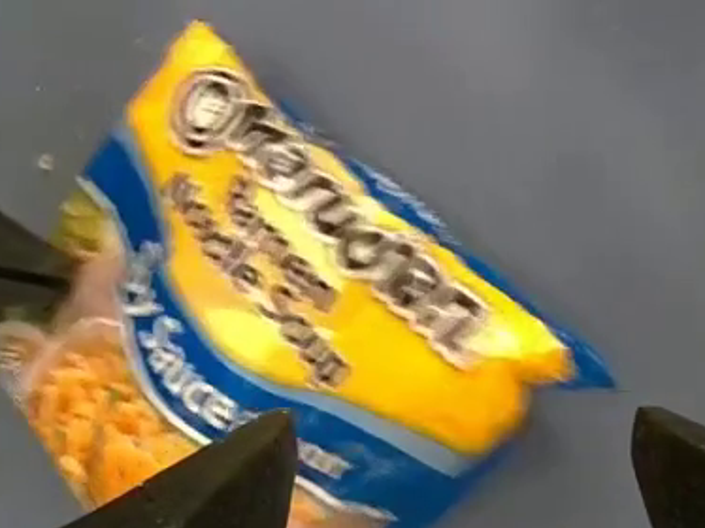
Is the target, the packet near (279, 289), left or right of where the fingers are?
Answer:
To grasp the packet near (279, 289), the jaws have to slide left.
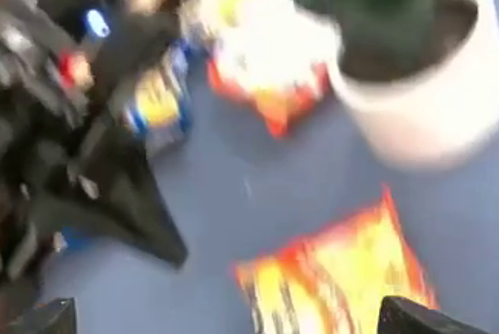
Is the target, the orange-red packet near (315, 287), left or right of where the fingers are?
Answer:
To grasp the orange-red packet near (315, 287), the jaws have to slide right.
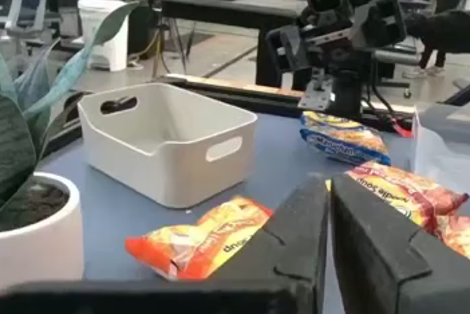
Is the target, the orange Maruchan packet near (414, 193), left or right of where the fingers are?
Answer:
To grasp the orange Maruchan packet near (414, 193), the jaws have to slide right.
